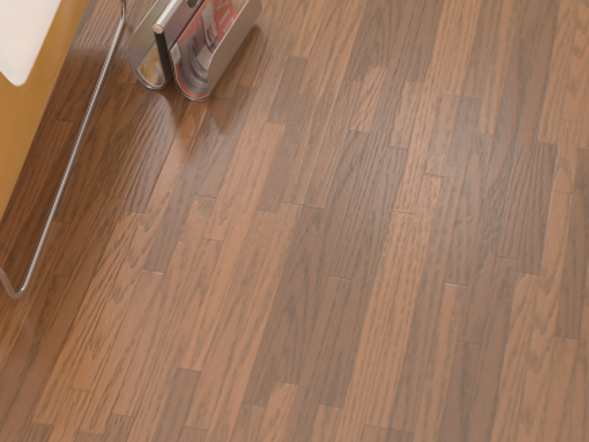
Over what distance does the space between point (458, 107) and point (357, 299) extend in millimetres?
526

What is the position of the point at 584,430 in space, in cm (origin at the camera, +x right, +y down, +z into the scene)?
(51, 37, 209)

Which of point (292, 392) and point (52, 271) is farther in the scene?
point (52, 271)

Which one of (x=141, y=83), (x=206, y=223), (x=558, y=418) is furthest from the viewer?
(x=141, y=83)

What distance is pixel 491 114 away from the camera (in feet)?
8.31

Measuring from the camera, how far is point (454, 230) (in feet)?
7.75

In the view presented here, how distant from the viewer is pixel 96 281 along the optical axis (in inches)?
93.0

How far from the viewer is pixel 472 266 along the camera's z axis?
2.31m

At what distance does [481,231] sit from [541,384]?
35 cm

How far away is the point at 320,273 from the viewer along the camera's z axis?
2329mm

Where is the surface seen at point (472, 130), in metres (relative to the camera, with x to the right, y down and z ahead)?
(0.38, -0.19, 2.51)

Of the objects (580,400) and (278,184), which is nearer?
(580,400)

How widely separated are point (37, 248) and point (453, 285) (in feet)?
2.66

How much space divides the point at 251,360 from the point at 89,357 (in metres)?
0.30

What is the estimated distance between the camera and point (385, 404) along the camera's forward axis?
215 cm

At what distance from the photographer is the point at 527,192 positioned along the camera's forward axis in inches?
94.6

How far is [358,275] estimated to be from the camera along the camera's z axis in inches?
91.4

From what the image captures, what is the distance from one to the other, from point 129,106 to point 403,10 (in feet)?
2.17

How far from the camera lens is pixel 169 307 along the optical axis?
7.59ft

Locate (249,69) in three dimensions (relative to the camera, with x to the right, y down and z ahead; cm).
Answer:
(-10, -34, 267)

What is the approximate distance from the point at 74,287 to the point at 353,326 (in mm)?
541

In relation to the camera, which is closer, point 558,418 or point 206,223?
point 558,418

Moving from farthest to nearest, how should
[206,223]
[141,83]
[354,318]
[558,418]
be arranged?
[141,83] → [206,223] → [354,318] → [558,418]
